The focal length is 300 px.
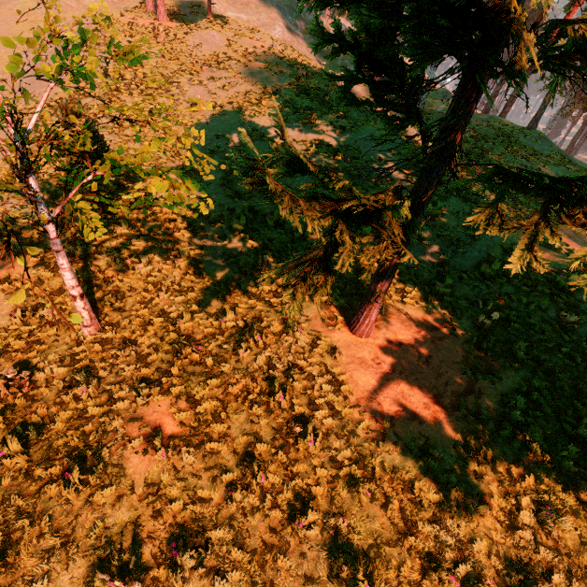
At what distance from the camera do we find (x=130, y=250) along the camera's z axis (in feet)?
32.6

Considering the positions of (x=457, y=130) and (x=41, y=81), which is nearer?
(x=457, y=130)

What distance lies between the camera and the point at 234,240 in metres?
10.5

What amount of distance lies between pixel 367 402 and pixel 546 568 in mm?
3820

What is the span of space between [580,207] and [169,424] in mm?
7407

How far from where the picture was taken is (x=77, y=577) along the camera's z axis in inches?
175

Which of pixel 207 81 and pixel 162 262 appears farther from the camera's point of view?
pixel 207 81

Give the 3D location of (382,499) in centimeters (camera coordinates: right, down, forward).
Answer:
(159, 369, 533)

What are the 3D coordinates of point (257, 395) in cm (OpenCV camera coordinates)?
(-79, 226, 657)

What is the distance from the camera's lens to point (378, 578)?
4.65 metres

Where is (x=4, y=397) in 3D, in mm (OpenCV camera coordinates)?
(-6360, 2297, 6583)

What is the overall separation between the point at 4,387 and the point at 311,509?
266 inches

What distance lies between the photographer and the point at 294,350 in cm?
749

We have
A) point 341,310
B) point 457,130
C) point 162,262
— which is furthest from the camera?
point 162,262

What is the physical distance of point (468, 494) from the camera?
5635 mm

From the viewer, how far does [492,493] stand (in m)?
5.74

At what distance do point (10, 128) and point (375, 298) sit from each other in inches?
304

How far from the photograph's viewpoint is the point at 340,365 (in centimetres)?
735

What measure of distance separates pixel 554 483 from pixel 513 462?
0.86 meters

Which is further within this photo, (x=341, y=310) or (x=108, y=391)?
(x=341, y=310)

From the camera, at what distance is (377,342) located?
26.3 ft

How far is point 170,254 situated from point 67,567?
315 inches

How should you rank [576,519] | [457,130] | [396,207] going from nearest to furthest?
[396,207], [457,130], [576,519]
